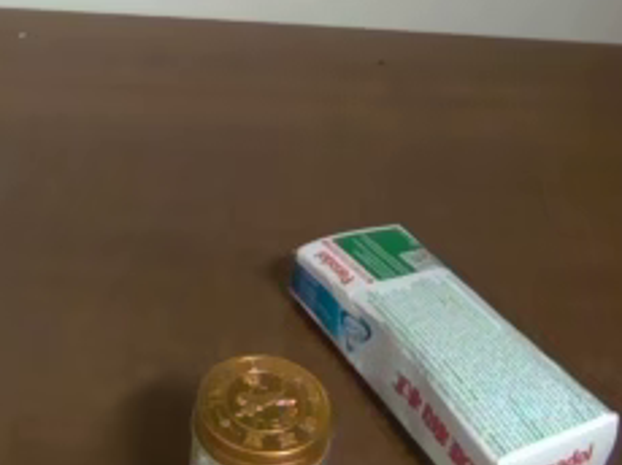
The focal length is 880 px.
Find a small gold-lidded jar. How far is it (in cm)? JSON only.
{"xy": [260, 412], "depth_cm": 25.0}
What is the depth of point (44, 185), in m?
0.437
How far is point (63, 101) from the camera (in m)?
0.513
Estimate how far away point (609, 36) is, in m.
0.620
